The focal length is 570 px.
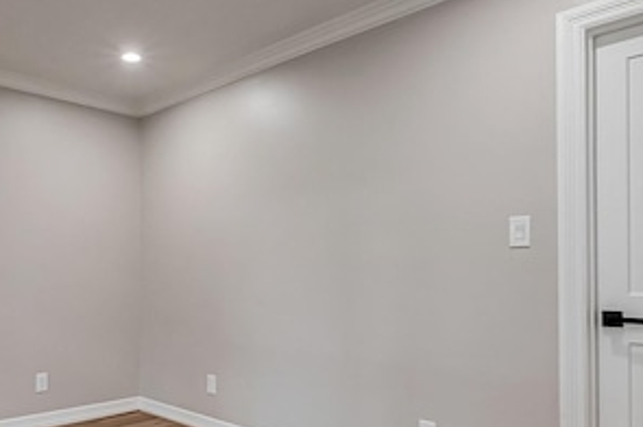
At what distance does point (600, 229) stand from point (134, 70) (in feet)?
8.87

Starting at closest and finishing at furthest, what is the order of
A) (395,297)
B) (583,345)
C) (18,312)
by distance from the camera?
(583,345) < (395,297) < (18,312)

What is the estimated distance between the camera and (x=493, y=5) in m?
2.77

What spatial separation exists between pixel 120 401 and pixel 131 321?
0.62 meters

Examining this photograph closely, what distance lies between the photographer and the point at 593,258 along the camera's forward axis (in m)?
2.45

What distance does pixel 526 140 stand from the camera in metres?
2.62

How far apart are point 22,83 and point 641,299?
3.52 metres

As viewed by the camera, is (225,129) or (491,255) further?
(225,129)

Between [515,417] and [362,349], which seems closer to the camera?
[515,417]

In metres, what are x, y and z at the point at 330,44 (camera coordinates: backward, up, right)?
(-3.28, 0.89, 0.00)

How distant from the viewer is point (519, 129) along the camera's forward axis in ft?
8.67

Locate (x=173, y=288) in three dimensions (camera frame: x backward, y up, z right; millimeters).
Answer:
(-3988, -551, -1089)

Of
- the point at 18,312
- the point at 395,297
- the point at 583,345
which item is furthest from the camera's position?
the point at 18,312

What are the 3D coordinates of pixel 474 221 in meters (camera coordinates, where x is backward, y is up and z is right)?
(-2.71, -0.05, 0.62)

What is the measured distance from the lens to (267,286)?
3.45m

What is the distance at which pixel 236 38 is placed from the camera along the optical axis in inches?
130

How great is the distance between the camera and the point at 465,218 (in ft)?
8.97

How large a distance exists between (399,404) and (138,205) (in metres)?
2.50

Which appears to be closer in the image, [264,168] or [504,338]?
[504,338]

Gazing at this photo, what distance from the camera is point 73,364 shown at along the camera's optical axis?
3.69 meters

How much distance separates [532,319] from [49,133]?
313 centimetres

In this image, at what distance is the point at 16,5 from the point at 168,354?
8.12 ft

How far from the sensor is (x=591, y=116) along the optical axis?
2.51 m
